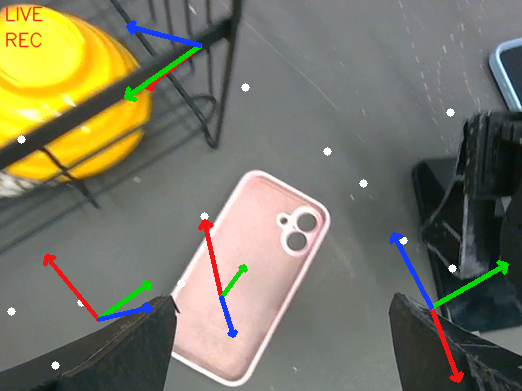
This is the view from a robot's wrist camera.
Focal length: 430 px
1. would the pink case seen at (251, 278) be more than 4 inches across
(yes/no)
no
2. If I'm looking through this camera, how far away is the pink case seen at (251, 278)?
roughly 12.5 inches
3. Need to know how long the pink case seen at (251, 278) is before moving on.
roughly 6.1 inches
